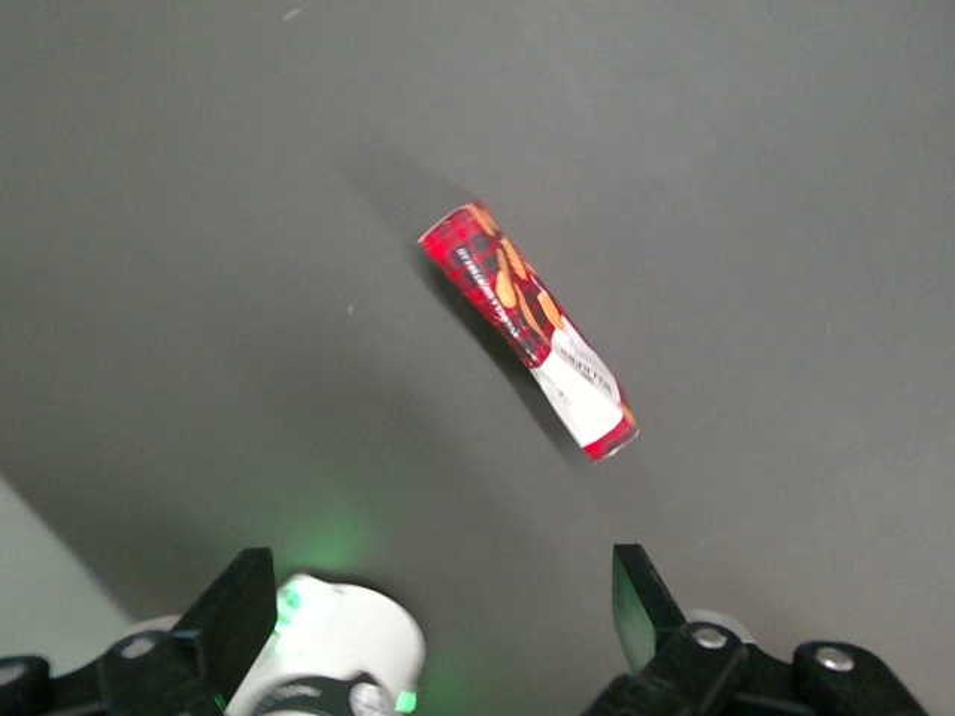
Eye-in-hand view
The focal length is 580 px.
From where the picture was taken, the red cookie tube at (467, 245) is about 16 inches away.
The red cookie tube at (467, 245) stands 4 inches high.
